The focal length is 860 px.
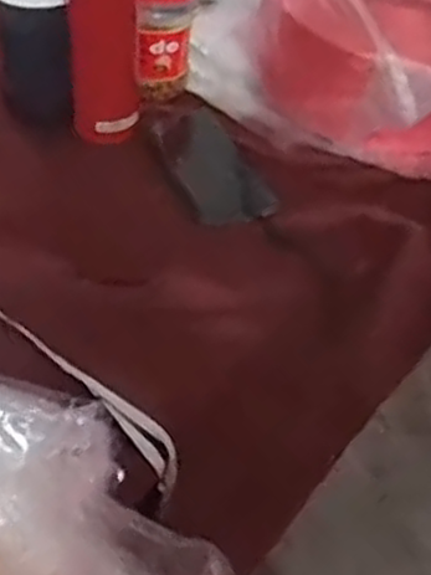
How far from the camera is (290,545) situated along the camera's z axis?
134.4cm

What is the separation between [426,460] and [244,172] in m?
0.788

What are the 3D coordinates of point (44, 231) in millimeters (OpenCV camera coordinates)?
(-149, -49, 749)

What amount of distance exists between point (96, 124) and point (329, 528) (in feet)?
2.678

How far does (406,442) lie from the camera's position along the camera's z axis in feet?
5.012

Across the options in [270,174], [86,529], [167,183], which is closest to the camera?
[86,529]

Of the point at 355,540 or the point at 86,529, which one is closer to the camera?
the point at 86,529

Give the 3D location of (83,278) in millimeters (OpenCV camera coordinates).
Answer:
(-109, -8, 718)

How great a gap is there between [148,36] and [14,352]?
1.247ft

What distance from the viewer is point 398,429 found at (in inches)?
60.99

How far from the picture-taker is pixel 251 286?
72.8 centimetres

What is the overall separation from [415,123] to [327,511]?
0.787 meters

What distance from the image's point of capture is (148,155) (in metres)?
0.816

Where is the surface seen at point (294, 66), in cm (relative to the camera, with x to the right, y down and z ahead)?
(8.3, -22.8, 87.3)

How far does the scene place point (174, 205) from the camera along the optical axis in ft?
2.605

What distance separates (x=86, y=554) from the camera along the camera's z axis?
48.2cm

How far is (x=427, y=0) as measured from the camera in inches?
32.97

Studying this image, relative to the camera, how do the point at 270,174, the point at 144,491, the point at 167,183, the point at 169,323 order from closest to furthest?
the point at 144,491, the point at 169,323, the point at 167,183, the point at 270,174

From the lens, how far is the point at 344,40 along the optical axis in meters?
0.808

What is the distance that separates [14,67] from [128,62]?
0.144 m

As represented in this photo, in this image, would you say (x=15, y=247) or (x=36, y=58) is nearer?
(x=15, y=247)

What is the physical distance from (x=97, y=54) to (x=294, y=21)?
199 mm

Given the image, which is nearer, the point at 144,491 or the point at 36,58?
the point at 144,491
